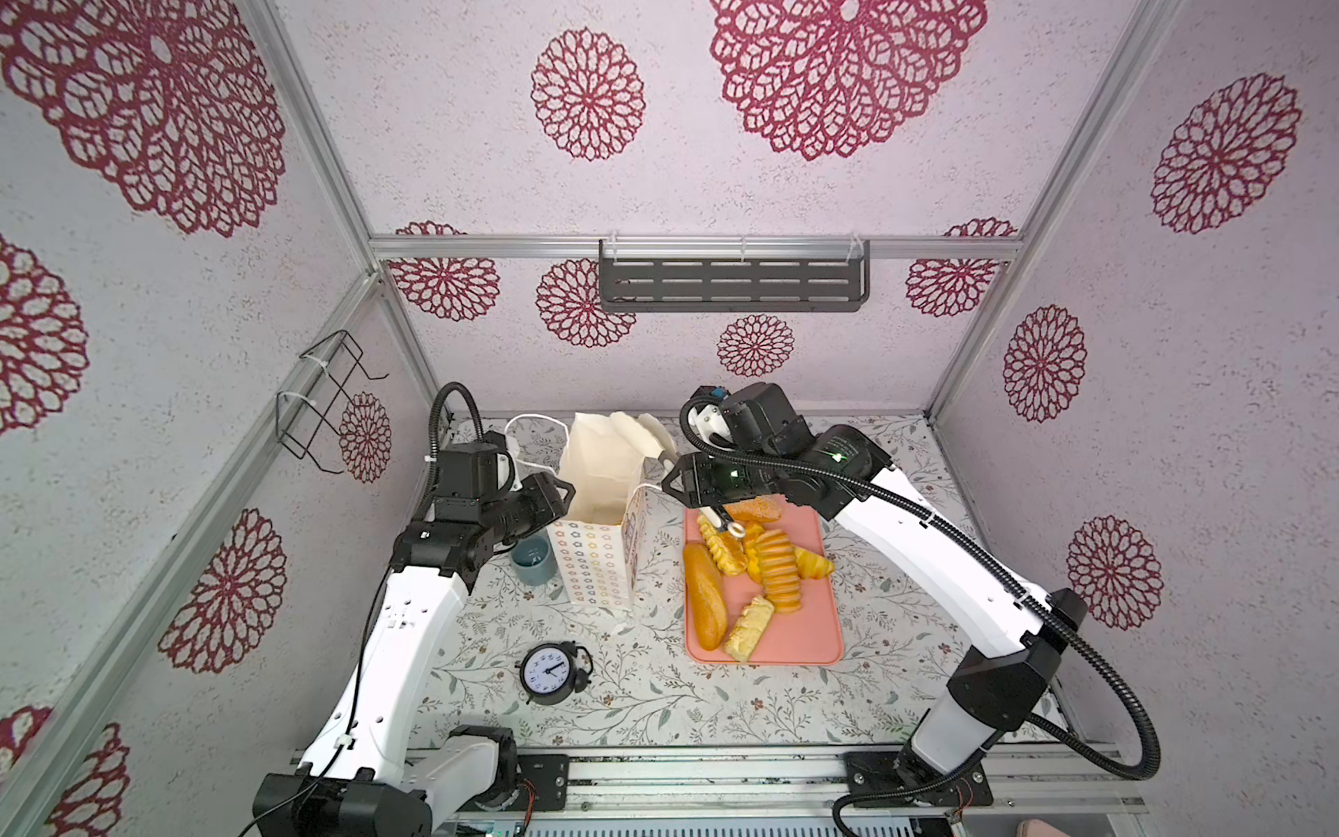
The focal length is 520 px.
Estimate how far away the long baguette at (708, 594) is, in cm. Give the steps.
Real span ≈ 19.3 cm
Opposite edges: (698, 540), (718, 648)
Apparent span = √((718 - 698)² + (648 - 540)²) = 110 px
Distance from the camera = focal length × real span / apparent span = 520 × 19.3 / 110 = 91.2 cm
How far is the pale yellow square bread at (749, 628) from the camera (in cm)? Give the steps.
Real span ≈ 11.1 cm
Opposite edges: (734, 659), (764, 598)
Apparent span = √((764 - 734)² + (659 - 598)²) = 68 px
Distance from the camera = focal length × real span / apparent span = 520 × 11.1 / 68 = 84.9 cm
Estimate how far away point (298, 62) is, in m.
0.747
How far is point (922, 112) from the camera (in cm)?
80.2
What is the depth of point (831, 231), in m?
0.948
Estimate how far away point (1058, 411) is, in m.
0.906
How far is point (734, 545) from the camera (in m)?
0.967
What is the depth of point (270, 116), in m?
0.736
